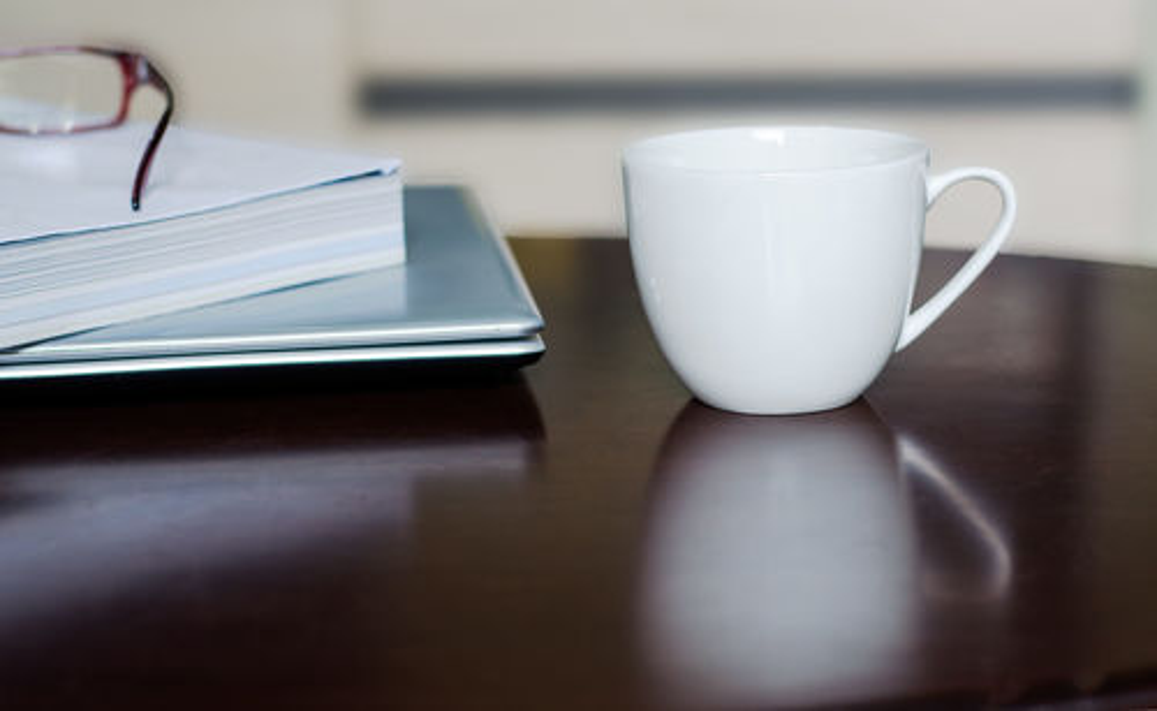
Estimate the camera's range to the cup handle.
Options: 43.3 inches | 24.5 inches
24.5 inches
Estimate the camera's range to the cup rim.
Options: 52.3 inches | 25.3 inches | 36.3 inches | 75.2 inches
25.3 inches
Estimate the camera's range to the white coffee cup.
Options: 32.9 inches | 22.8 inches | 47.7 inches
22.8 inches
